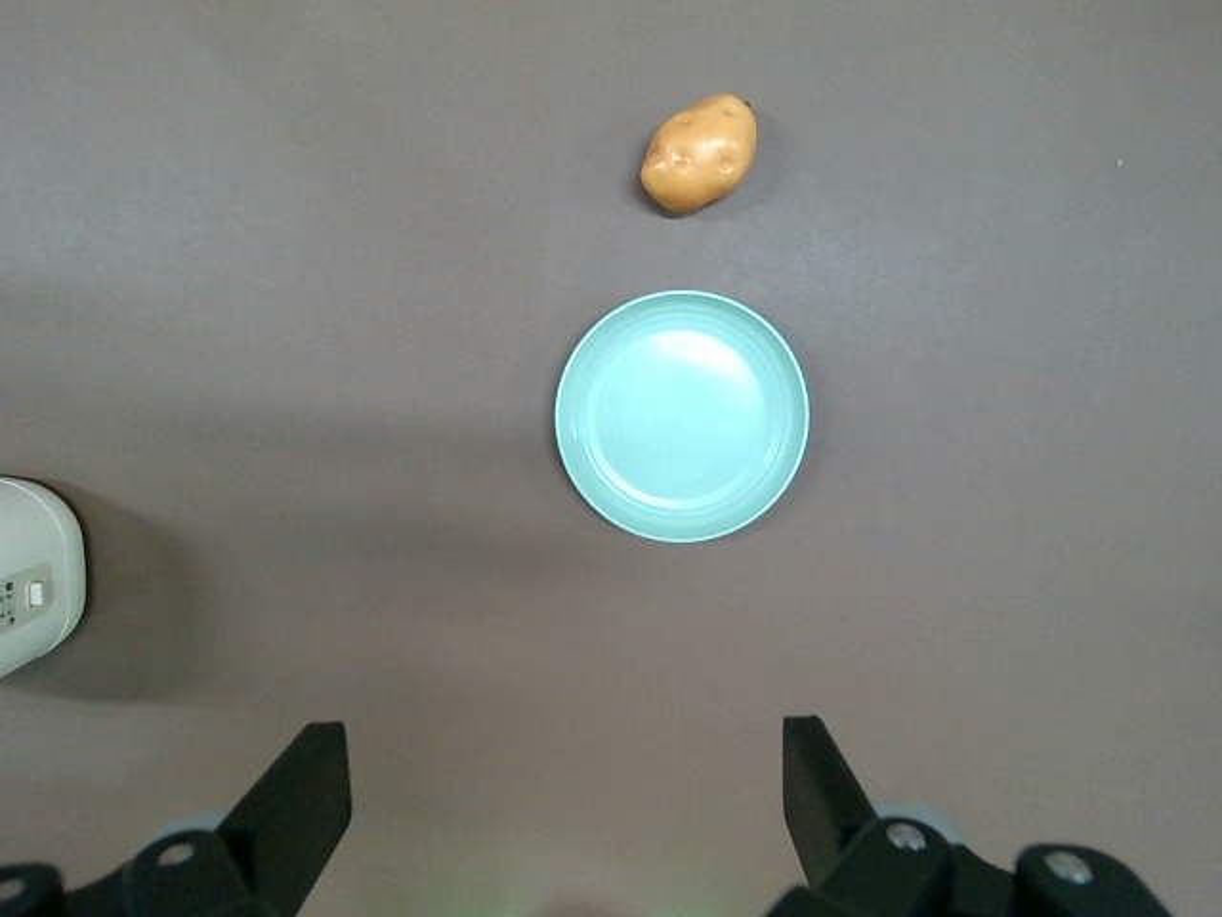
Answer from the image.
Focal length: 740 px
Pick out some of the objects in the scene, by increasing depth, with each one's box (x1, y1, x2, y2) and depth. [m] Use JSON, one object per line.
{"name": "yellow potato", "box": [640, 94, 756, 214], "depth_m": 0.499}
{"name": "turquoise plate", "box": [556, 290, 810, 543], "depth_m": 0.571}
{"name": "white plastic appliance", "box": [0, 478, 86, 676], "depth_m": 0.571}

